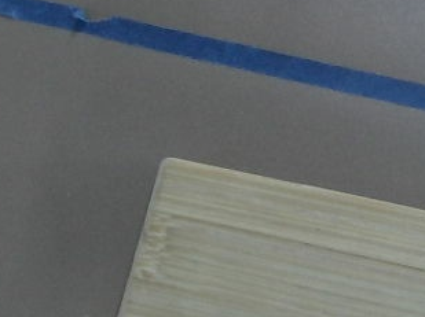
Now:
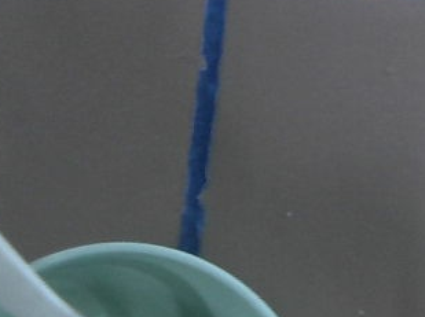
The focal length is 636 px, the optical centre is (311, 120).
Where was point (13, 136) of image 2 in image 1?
out of view
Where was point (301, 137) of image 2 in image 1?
out of view
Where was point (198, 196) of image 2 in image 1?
out of view
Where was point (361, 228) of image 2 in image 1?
out of view
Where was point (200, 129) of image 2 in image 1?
out of view
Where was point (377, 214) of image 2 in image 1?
out of view
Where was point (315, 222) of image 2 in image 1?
out of view
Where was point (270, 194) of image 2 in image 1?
out of view
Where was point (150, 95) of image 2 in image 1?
out of view
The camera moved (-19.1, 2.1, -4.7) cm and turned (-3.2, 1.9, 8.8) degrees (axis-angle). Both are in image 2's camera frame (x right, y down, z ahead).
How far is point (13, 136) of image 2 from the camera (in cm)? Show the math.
Match in image 1: out of view, so can't triangulate
Depth ≈ 28.0 cm
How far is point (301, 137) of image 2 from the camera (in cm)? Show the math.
Match in image 1: out of view, so can't triangulate
Depth ≈ 28.1 cm
